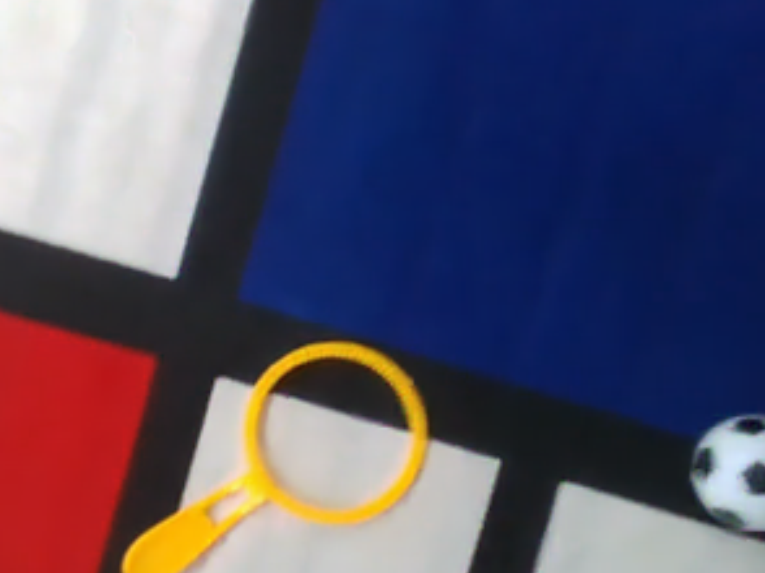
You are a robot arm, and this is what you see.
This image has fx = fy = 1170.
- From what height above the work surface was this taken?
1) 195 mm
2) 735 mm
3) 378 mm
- 3
